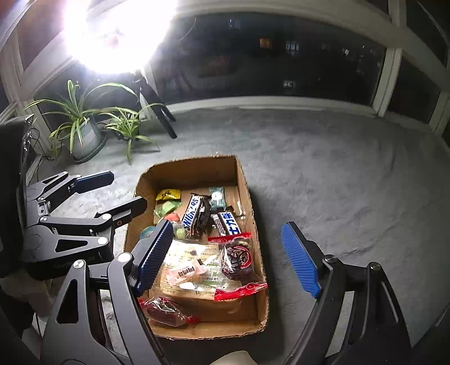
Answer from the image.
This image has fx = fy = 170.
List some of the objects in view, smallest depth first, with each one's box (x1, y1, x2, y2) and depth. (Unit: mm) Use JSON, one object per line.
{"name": "red snack package", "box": [138, 296, 199, 327], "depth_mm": 152}
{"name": "cardboard box", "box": [124, 156, 269, 339], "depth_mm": 172}
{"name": "red snack package", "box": [208, 232, 268, 301], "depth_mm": 175}
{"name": "pink wrapped candy", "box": [166, 259, 206, 286], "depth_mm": 177}
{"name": "blue white candy bar", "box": [218, 212, 241, 235], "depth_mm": 232}
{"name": "green wrapped candy", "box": [175, 227, 187, 239], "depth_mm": 242}
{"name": "blue white candy bar", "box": [182, 195, 201, 232], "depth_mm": 253}
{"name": "Snickers bar", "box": [181, 194, 210, 238], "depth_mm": 253}
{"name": "red snack package", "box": [164, 212, 180, 222], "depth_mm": 272}
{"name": "teal snack packet", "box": [209, 187, 226, 212], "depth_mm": 286}
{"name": "green wrapped candy", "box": [154, 200, 181, 219], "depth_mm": 287}
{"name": "yellow candy packet", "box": [156, 189, 181, 201], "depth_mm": 302}
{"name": "potted spider plant", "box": [100, 108, 160, 165], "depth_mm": 366}
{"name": "black tripod", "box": [133, 70, 177, 139], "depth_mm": 390}

